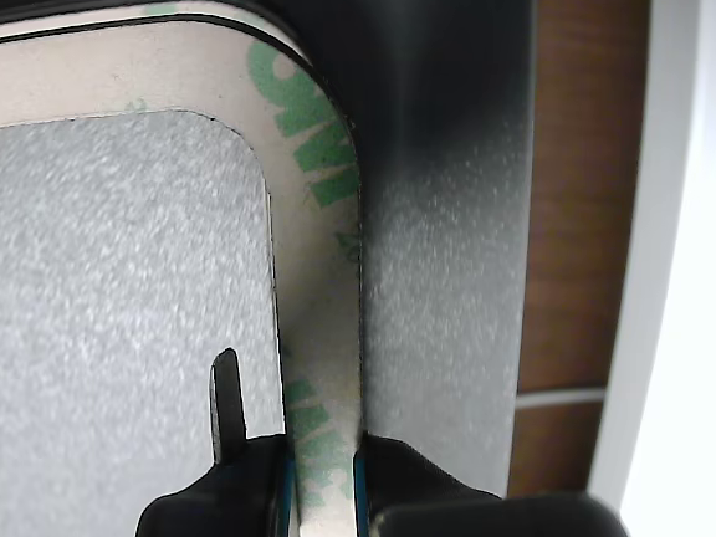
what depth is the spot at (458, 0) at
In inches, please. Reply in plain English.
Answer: 5.6 inches from the camera.
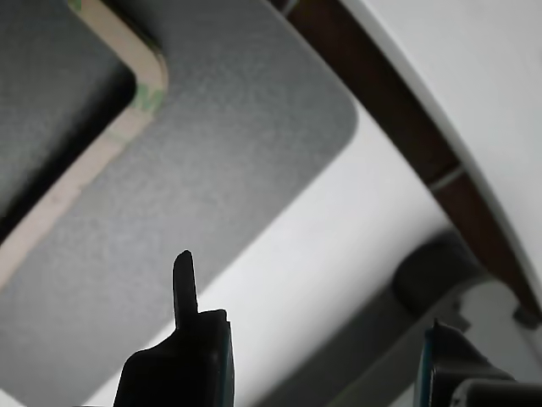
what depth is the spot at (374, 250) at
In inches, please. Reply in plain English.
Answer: 12.6 inches from the camera.
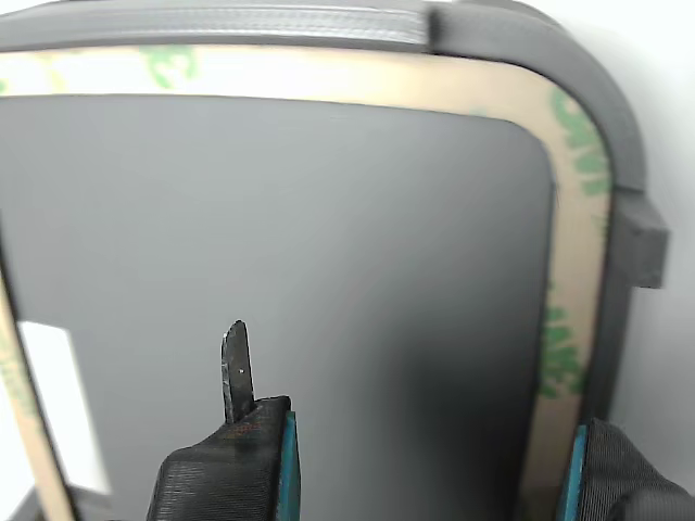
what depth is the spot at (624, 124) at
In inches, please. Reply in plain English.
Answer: 5.5 inches from the camera.
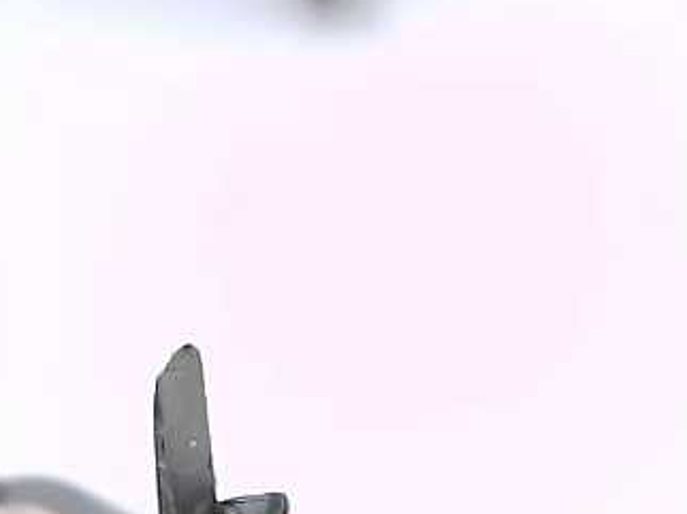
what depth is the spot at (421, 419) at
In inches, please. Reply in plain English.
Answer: 15.2 inches from the camera.
